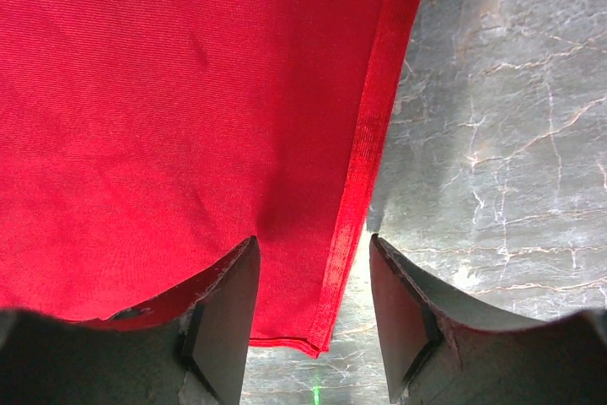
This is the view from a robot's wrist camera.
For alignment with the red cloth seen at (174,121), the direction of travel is left.
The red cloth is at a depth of 12.2 cm.
